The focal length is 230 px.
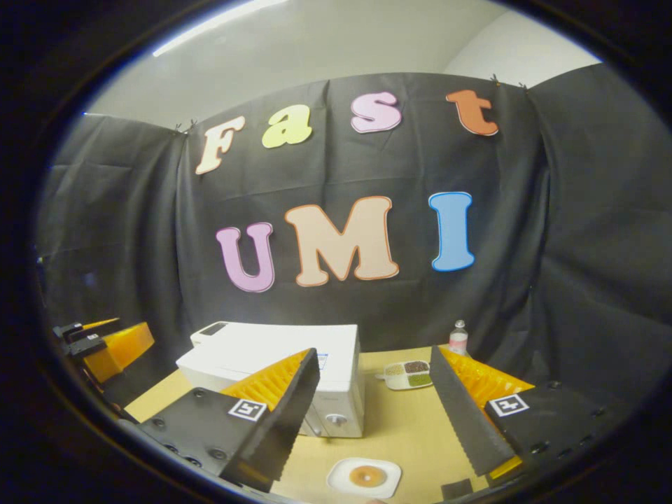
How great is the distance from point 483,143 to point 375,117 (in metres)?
0.42

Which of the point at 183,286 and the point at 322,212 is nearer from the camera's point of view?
the point at 322,212

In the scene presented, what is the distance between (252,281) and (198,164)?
2.235 feet

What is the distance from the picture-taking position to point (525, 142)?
517mm

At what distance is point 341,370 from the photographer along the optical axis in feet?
1.23

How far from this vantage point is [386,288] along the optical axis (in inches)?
29.93

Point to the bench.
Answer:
(407, 426)

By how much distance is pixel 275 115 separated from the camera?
74.6 centimetres

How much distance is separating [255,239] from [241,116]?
0.65m

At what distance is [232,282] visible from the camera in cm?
88.5

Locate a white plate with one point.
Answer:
[344, 481]

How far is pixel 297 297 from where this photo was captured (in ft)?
2.73

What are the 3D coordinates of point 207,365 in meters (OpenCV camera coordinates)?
(-0.314, 0.288, 0.390)

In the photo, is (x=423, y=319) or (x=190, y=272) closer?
(x=423, y=319)

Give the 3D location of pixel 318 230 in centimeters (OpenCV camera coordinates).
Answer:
(-6.3, -8.3, 76.9)

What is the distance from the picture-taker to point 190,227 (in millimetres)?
889

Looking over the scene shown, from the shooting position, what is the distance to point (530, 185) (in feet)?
1.80

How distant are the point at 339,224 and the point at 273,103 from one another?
69.6cm

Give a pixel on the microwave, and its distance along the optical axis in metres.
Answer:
(334, 368), 0.383 metres

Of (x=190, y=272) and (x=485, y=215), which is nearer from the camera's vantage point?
(x=485, y=215)
